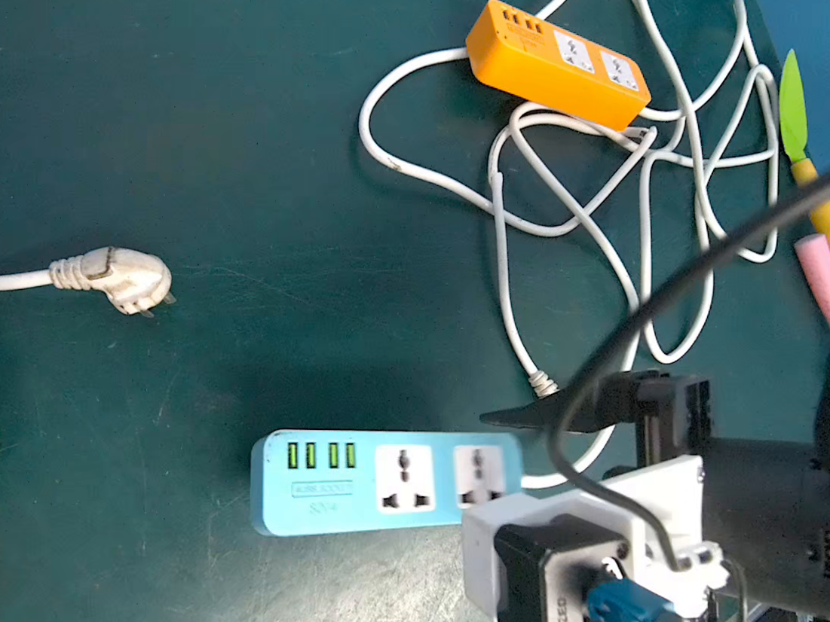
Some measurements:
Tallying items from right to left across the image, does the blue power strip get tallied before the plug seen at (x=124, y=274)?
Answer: yes
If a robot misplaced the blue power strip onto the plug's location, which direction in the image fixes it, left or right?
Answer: right
